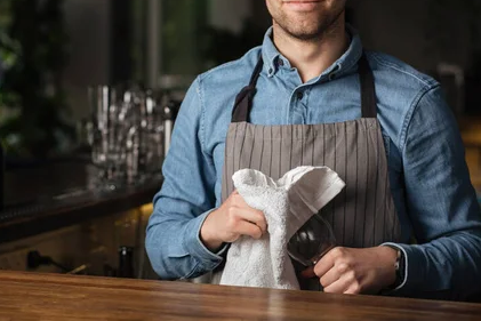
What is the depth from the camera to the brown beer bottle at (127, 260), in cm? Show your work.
Opposite edges: (125, 245), (125, 277)
True size across the line of sight: about 8.8 cm
Apparent size = 277 - 245 = 32 px
Focal length: about 1060 px
Distance from the camera = focal length * true size / apparent size = 1060 * 8.8 / 32 = 291.5 cm
